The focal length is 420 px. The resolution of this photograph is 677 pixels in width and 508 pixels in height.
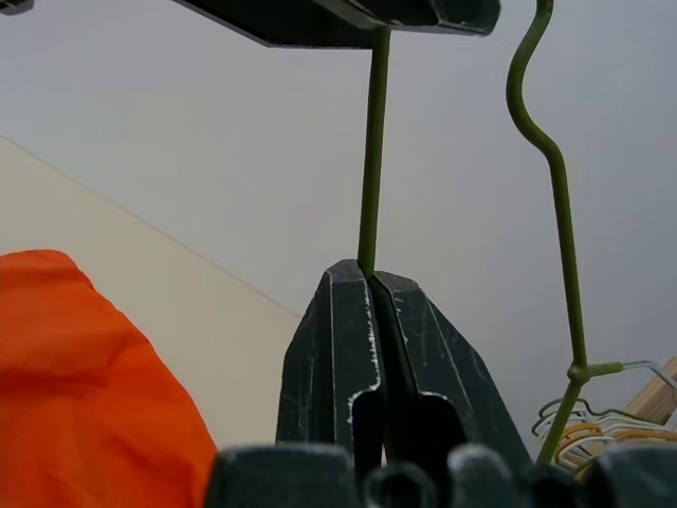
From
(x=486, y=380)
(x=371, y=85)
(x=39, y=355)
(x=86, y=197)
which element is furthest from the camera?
(x=86, y=197)

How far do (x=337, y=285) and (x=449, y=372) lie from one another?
25 millimetres

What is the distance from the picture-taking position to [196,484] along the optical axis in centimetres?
26.9

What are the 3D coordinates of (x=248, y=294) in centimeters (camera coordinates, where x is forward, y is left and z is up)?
(66.5, 13.7, -6.8)

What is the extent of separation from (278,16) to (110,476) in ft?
0.907

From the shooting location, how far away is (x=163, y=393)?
312 millimetres

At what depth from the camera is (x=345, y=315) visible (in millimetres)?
70

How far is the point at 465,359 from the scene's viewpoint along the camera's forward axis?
6.5 centimetres

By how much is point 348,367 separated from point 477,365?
0.020 m

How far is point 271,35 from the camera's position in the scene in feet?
0.345

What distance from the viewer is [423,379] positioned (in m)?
0.061

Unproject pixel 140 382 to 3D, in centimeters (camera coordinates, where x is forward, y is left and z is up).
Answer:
(30.9, 14.4, -9.7)

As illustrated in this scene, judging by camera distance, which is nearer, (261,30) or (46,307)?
(261,30)

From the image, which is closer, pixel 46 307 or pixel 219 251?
pixel 46 307

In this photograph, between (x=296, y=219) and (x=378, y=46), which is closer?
(x=378, y=46)

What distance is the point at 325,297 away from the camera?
0.076 metres

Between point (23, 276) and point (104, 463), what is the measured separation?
0.147 m

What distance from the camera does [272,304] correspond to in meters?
0.685

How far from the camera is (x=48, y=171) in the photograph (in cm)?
60.5

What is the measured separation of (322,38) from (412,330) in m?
0.080

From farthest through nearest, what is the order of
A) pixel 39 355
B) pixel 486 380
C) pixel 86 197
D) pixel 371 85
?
1. pixel 86 197
2. pixel 39 355
3. pixel 371 85
4. pixel 486 380

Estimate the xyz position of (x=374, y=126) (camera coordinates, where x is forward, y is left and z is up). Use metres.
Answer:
(0.097, -0.009, 0.029)

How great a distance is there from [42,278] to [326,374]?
1.081 feet
